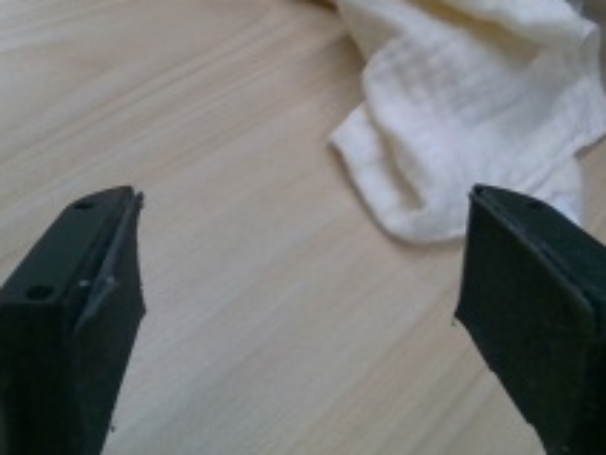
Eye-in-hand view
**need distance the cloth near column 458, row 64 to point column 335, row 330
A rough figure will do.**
113 mm

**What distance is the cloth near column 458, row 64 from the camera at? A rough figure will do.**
233 mm

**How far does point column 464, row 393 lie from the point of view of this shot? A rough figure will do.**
185 mm

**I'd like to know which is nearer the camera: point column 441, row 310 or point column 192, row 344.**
point column 192, row 344

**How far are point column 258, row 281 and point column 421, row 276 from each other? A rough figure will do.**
54 mm

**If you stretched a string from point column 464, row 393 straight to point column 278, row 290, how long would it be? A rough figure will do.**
60 mm

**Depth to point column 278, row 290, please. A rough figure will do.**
184 mm

